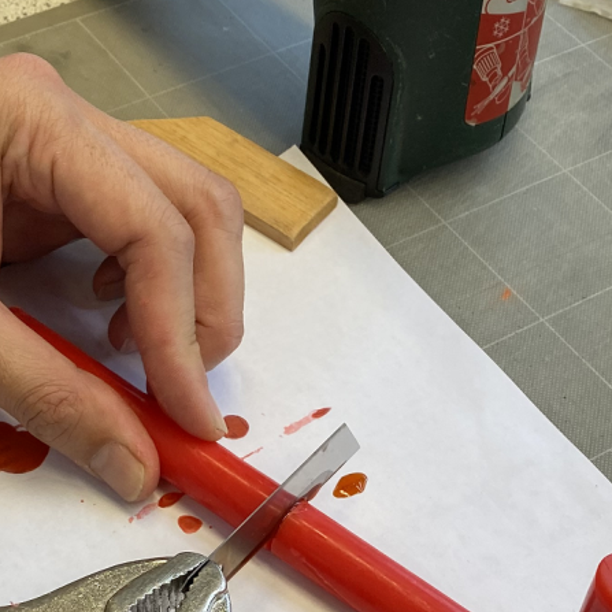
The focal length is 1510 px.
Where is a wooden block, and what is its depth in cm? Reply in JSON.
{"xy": [252, 177], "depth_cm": 56.5}
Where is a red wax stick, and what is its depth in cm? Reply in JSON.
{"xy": [316, 544], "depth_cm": 45.3}
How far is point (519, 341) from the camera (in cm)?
53.0
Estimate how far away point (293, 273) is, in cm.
54.5
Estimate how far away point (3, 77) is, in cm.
47.9
